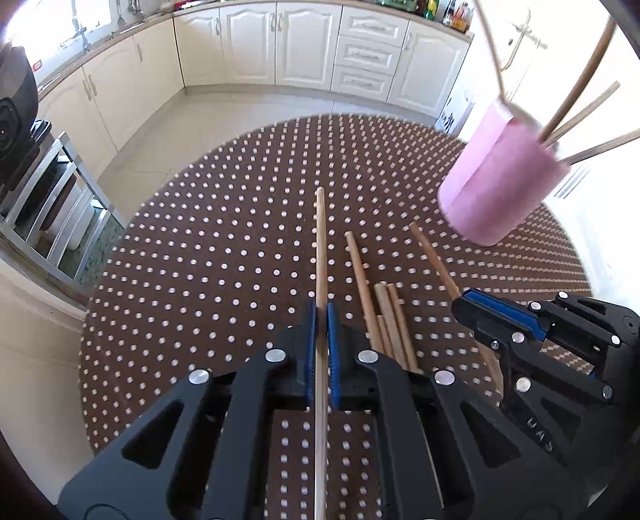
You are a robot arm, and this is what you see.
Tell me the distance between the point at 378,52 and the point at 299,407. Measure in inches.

About 68.4 in

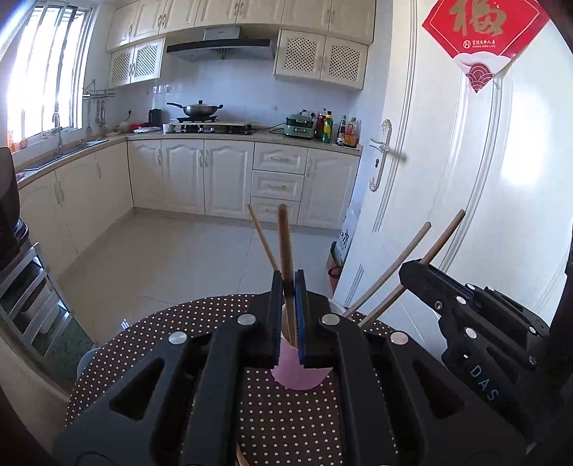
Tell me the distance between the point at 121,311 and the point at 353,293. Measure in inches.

About 47.8 in

